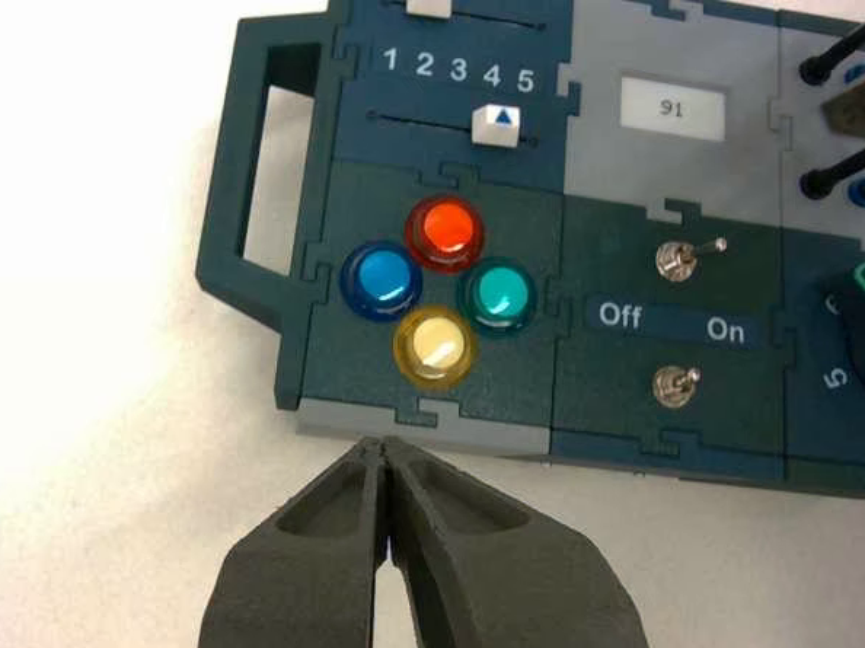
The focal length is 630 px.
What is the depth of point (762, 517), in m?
0.336
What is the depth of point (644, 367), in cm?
25.6
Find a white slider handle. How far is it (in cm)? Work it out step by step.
Position in the image: (497, 123)
Endpoints: (472, 126), (519, 126)
Size in the image = 519 − 472 = 47 px
Real size ≈ 1.8 cm
Distance = focal length × real size / size in the image = 630 × 1.8 / 47 = 24.1 cm
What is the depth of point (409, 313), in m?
0.250
